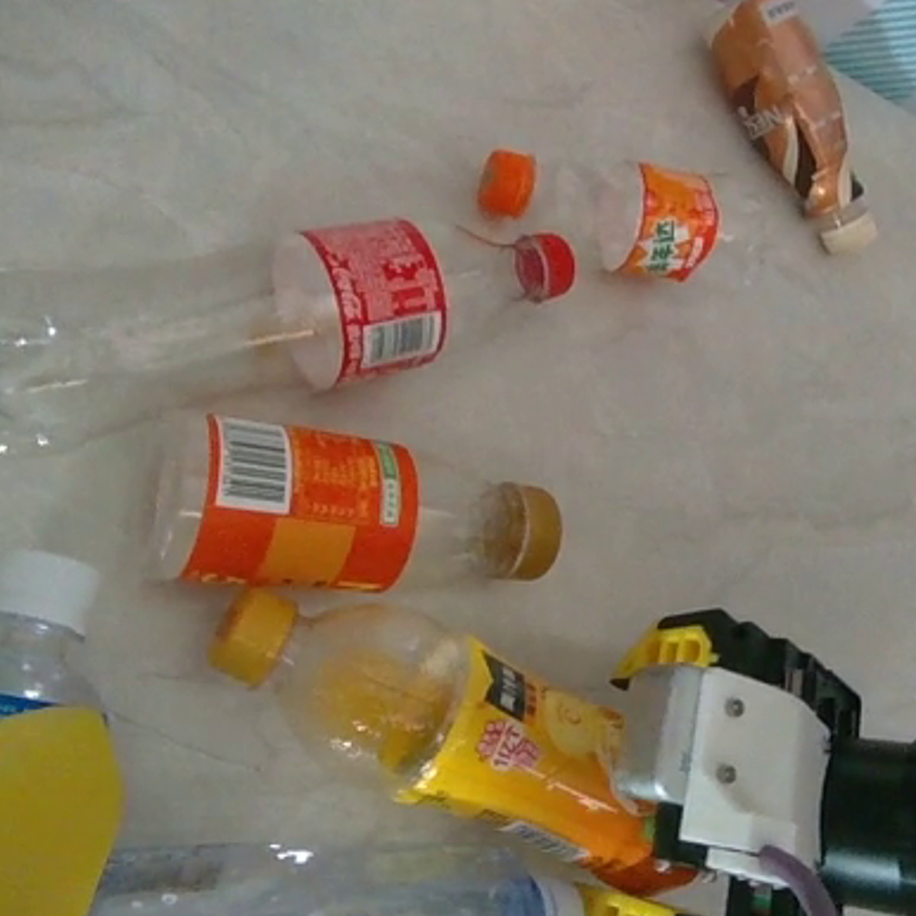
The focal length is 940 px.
**Question:** Sorting the orange-labelled bottle located at 340,509 and the loose orange cap located at 511,186 by pixel x in ascending order, which comes first, the loose orange cap located at 511,186 or the orange-labelled bottle located at 340,509?
(1) the orange-labelled bottle (2) the loose orange cap
**Answer:** 1

**Question:** Is it false or true that the short orange-banded bottle located at 649,219 lies on the side of the red-labelled bottle located at 212,319 opposite the left?
(1) true (2) false
**Answer:** 1

**Question:** If a printed copy of the photo were rotated by 180 degrees once, where would the short orange-banded bottle located at 649,219 be, left or right?
(1) left (2) right
**Answer:** 1

**Question:** Would at least one of these be false in the camera view: 'the orange-labelled bottle located at 340,509 is right of the gripper', 'the gripper is left of the orange-labelled bottle located at 340,509'?
(1) yes (2) no
**Answer:** 1

**Question:** If the camera rolled a full turn around its lens axis, which side of the image would the red-labelled bottle located at 212,319 be on, right or left?
(1) left (2) right
**Answer:** 1

